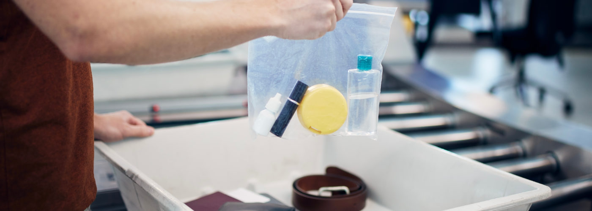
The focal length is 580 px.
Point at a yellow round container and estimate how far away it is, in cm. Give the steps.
Position in the image: (322, 109)
Endpoints: (314, 132), (331, 86)
Size in pixels = √((331 − 314)² + (132 − 86)²) = 49 px
True size ≈ 7.3 cm
Distance from the camera = focal length × true size / size in pixels = 580 × 7.3 / 49 = 86.4 cm
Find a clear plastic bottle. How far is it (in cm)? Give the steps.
Position in the image: (363, 97)
Endpoints: (361, 135), (365, 55)
Size in pixels = √((365 − 361)² + (135 − 55)²) = 80 px
True size ≈ 12.9 cm
Distance from the camera = focal length × true size / size in pixels = 580 × 12.9 / 80 = 93.5 cm
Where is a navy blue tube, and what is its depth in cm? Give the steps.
Position in the image: (289, 109)
Endpoints: (275, 135), (303, 82)
Size in pixels = √((303 − 275)² + (135 − 82)²) = 60 px
True size ≈ 8.9 cm
Distance from the camera = focal length × true size / size in pixels = 580 × 8.9 / 60 = 86.0 cm
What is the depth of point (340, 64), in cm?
94.5
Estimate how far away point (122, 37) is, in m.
0.662
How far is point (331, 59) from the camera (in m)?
0.944
